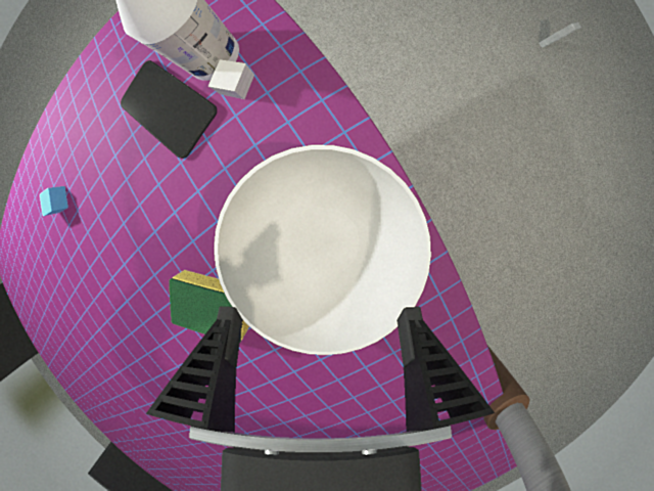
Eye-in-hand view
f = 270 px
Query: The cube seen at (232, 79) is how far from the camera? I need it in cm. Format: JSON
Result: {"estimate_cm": 21.2}
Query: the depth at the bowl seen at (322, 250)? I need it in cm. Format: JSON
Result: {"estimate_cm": 27.6}
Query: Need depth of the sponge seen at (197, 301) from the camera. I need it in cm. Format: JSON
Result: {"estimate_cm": 26.3}
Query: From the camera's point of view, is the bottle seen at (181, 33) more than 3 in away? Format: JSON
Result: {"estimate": true}
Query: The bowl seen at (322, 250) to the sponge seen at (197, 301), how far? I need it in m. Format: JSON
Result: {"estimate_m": 0.149}
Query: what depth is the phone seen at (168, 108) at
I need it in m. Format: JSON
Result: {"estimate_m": 0.240}
